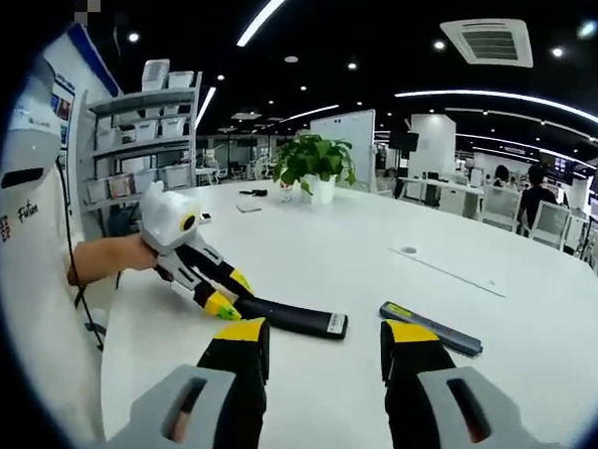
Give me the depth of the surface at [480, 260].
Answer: 14.2 inches
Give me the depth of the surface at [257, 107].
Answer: 198.8 inches
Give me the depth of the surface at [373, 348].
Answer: 7.7 inches
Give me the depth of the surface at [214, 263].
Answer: 10.7 inches
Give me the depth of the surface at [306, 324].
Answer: 8.8 inches
